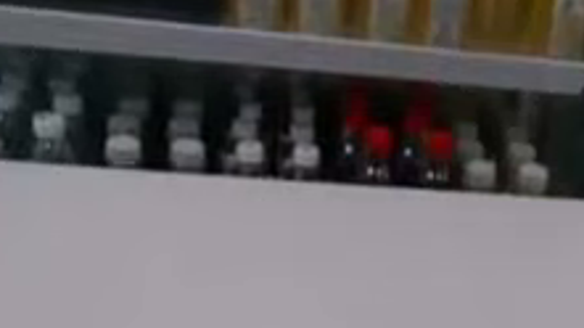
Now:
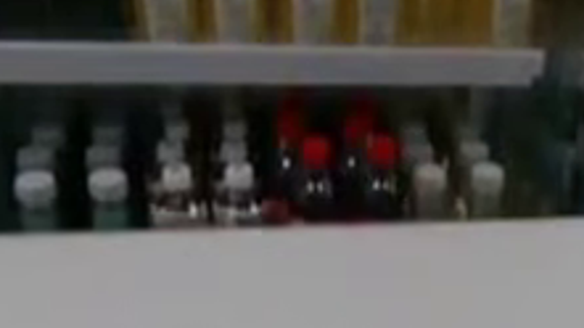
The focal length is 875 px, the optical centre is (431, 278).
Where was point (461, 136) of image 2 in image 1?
[510, 137]
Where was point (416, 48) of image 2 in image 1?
[478, 52]
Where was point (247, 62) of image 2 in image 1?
[323, 51]
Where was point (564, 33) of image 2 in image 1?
out of view
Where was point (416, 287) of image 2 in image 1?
[482, 240]
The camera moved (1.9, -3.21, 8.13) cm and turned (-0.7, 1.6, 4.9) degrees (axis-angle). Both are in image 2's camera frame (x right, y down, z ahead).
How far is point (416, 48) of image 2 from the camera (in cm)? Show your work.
Same point in image 1: (478, 52)
Lens distortion: small
Without the rotation = (478, 52) rotated by (0.7, -1.6, -4.9) degrees = (434, 39)
Shift in x = 434 − 416 = 18 px
Pixels from centre = 434 − 431 = 3 px
Depth = (focal length × move right − pixels from centre × move ahead) / shift = (875 × 1.9 − 3 × 8.13) / 18 = (1662.5 − 24.39) / 18 = 1638.11 / 18 = 91.0 cm
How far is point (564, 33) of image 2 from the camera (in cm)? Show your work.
Same point in image 1: out of view, so can't triangulate
Depth ≈ 92.6 cm
